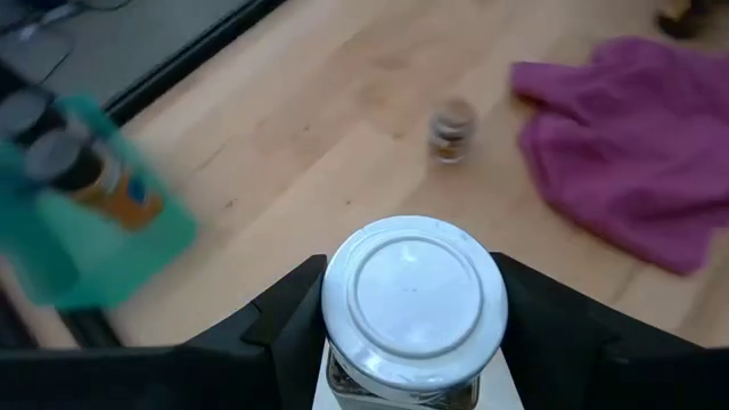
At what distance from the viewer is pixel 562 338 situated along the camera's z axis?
0.064 meters

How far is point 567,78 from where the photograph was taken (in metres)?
0.361

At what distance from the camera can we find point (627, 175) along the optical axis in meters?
0.331

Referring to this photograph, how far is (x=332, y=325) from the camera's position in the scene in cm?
8.4

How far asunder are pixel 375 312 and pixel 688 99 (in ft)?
1.375

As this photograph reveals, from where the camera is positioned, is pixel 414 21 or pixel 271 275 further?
pixel 414 21

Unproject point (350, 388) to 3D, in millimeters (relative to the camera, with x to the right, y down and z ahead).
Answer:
(-5, 49, 101)

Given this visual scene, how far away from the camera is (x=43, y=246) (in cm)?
34.0

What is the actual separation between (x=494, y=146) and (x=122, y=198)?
34.6cm

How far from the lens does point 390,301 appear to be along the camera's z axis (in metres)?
0.085

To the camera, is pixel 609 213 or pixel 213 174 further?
pixel 213 174

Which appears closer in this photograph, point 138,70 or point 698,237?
point 698,237

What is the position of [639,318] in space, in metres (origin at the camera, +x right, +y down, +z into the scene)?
(0.225, 0.091, 0.303)

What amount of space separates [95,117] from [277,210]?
0.207m

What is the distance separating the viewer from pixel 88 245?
1.158ft

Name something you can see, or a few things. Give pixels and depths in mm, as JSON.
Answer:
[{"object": "white-lidded seasoning jar", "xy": [415, 302], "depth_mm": 85}]

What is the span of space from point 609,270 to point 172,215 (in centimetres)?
38.6

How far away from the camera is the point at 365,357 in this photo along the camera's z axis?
80 mm
